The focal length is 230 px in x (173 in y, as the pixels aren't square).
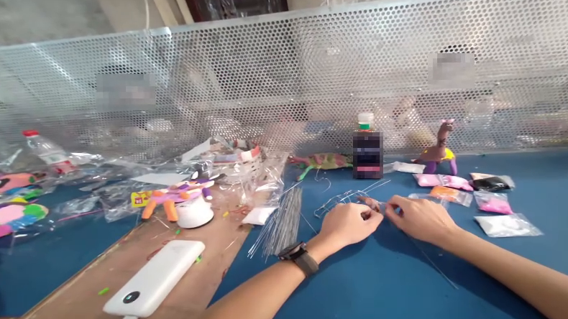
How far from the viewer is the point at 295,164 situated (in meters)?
0.757

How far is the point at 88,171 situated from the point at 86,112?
0.562 metres

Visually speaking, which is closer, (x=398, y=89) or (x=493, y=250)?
(x=493, y=250)

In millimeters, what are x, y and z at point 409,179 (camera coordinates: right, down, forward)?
(323, 69, 552)

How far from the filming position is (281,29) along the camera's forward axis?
1.962ft

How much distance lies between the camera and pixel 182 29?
651 millimetres

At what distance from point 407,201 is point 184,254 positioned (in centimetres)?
40.7

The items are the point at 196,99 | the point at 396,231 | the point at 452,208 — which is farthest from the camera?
the point at 196,99

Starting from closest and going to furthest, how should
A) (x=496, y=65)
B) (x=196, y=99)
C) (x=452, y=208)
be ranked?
1. (x=452, y=208)
2. (x=496, y=65)
3. (x=196, y=99)

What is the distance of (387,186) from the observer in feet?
1.764

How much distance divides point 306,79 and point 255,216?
1.558 ft

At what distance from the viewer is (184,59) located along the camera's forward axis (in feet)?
2.267

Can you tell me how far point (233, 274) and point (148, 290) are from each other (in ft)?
0.391

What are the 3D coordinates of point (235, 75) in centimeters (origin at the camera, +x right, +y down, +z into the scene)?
(-12.0, -29.2, 68.7)

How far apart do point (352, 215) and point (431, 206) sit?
0.133 m

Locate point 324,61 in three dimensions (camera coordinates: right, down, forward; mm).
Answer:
(106, -319, 604)

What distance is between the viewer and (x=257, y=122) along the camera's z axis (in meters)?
0.746

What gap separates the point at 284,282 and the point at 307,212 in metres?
0.223

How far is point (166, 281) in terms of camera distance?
38.3 centimetres

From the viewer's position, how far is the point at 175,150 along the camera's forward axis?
92.8cm

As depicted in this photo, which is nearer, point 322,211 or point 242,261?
point 242,261

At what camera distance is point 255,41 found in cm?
62.6
